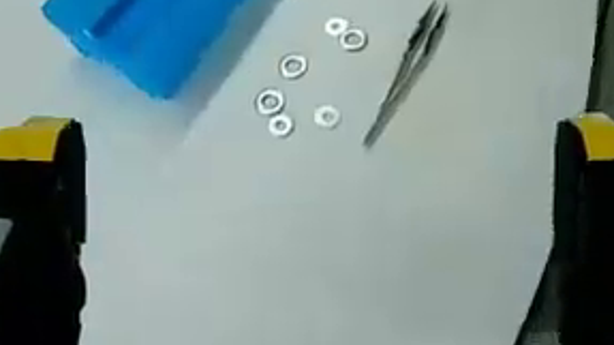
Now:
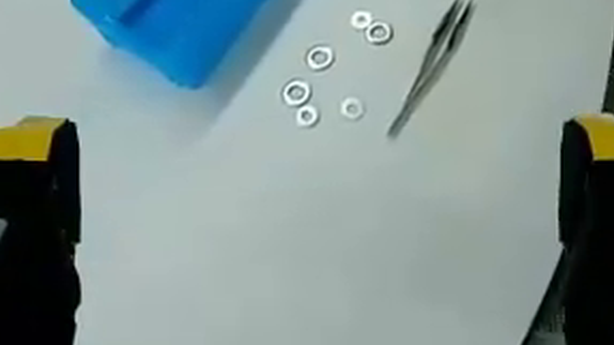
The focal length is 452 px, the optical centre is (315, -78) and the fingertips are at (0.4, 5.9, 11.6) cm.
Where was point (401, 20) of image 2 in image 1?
[375, 26]
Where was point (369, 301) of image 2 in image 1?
[347, 316]
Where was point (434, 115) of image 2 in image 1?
[411, 123]
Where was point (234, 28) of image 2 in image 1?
[206, 37]
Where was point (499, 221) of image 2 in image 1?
[481, 232]
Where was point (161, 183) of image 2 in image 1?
[133, 194]
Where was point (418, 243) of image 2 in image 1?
[397, 255]
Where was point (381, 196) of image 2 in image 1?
[358, 207]
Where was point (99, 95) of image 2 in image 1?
[73, 103]
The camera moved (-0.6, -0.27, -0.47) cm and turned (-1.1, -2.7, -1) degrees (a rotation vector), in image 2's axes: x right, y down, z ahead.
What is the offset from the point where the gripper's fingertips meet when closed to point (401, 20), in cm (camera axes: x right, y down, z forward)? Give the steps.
In image 1: (375, 26)
Lens distortion: small
Without the rotation = (375, 26) rotated by (1.1, 2.7, 1) degrees = (395, 19)
Parallax in x = 395 − 401 = -6 px, too small to triangulate
Depth by eye ≈ 32.6 cm
Right of the camera ≈ 6.4 cm
Down from the camera ≈ 7.3 cm
From the fingertips = (right, down, depth) − fingertips = (6.4, 7.3, 32.6) − (0.4, 5.9, 11.6) = (6.0, 1.4, 21.0) cm
Would the fingertips close on that exact spot? no
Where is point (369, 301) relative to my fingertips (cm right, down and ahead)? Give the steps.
In image 1: (347, 316)
Lens distortion: too large to triangulate
Depth by eye ≈ 18.0 cm
Right of the camera ≈ 2.9 cm
Down from the camera ≈ 20.6 cm
From the fingertips = (right, down, depth) − fingertips = (2.9, 20.6, 18.0) − (0.4, 5.9, 11.6) = (2.5, 14.7, 6.4) cm
Would the fingertips close on that exact spot? no
